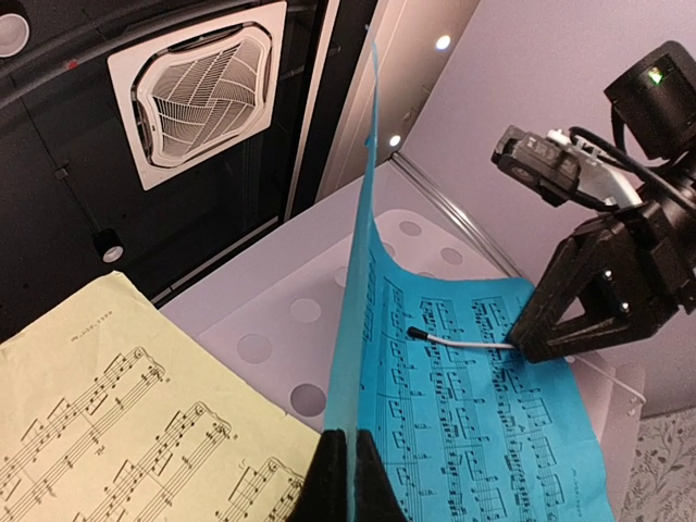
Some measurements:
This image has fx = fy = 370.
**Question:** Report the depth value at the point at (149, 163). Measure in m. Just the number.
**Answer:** 1.79

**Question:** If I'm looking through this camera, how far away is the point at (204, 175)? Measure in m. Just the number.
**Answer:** 2.86

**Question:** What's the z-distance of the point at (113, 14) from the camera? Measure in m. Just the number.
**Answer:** 1.14

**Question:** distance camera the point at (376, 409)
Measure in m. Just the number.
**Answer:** 0.19

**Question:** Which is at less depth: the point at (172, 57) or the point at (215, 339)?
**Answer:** point at (215, 339)

